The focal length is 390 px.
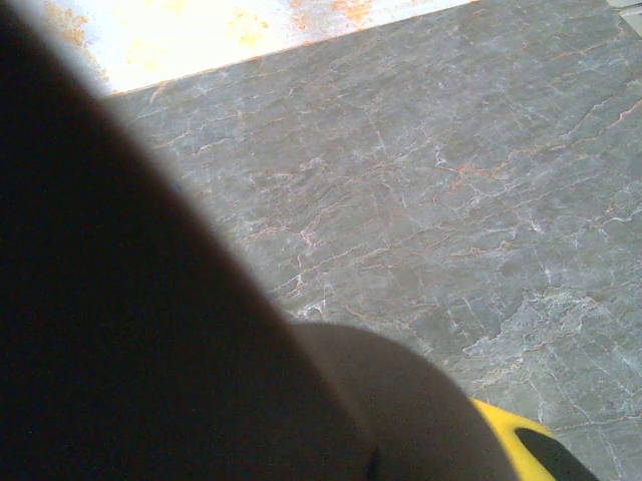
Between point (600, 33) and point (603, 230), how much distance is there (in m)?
0.246

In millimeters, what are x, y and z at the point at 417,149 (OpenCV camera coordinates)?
(89, -84, 375)

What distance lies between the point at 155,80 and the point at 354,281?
0.435 metres

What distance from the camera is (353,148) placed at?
1.297 ft

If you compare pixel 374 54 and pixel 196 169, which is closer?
pixel 196 169

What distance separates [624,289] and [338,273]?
204 millimetres

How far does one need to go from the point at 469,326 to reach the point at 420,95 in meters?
0.253

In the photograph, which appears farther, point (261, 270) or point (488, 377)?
point (261, 270)

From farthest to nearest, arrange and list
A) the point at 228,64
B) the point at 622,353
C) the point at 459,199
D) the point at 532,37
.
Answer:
the point at 228,64 → the point at 532,37 → the point at 459,199 → the point at 622,353

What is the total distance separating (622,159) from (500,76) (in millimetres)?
146

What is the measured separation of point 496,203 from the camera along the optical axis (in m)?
0.326

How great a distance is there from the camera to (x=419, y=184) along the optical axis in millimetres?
353

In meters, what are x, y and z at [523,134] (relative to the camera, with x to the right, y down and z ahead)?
(0.182, -0.094, 0.357)

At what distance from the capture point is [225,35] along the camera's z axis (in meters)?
0.505

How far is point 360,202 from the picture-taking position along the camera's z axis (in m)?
0.358

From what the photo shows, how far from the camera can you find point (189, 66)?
1.762 feet

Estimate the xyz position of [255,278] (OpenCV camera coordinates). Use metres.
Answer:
(-0.061, 0.036, 0.341)

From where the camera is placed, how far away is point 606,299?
267 millimetres

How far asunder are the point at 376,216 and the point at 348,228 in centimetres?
2.7

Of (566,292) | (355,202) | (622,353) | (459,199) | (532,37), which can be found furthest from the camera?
(532,37)

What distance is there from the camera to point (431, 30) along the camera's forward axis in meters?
0.470

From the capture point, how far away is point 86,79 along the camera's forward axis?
1.787 ft
